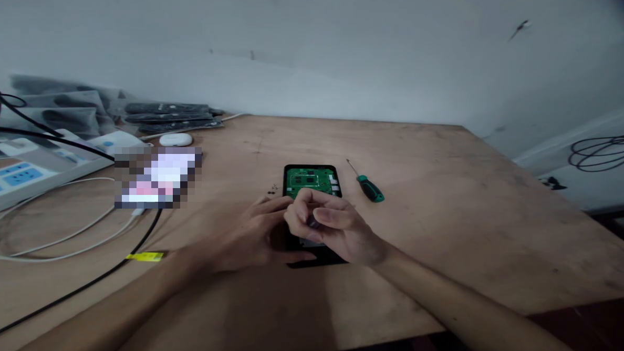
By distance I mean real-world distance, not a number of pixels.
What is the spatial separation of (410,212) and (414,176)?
0.423 feet

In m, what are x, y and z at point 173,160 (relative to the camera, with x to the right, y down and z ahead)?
(-0.276, -0.040, 0.332)

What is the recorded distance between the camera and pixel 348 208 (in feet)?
0.633

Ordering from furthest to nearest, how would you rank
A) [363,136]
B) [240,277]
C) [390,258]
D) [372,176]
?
[363,136] → [372,176] → [240,277] → [390,258]

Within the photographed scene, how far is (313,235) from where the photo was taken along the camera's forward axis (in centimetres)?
17.3

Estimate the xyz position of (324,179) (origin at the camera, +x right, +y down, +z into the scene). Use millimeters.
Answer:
(27, 12, 343)

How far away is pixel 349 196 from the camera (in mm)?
332

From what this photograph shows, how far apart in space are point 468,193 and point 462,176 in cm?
6.9

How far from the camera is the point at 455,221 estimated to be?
0.318 m

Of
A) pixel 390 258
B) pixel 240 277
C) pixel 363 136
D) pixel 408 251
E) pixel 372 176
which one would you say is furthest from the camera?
pixel 363 136

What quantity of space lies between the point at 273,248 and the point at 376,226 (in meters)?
0.184

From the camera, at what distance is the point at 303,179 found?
1.113ft

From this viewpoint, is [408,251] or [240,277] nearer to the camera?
[240,277]

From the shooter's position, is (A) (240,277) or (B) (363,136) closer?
(A) (240,277)

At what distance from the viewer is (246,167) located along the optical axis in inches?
13.95

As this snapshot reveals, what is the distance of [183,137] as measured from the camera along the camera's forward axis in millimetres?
372

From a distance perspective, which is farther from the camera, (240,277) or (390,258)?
(240,277)

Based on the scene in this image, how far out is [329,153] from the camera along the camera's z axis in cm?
41.3

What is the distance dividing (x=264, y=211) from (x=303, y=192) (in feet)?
0.235

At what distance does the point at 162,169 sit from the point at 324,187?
0.312 m

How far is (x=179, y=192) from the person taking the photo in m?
0.346

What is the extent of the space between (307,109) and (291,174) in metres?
0.304

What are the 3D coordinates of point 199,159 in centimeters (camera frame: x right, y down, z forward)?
(-24.7, -4.7, 36.6)
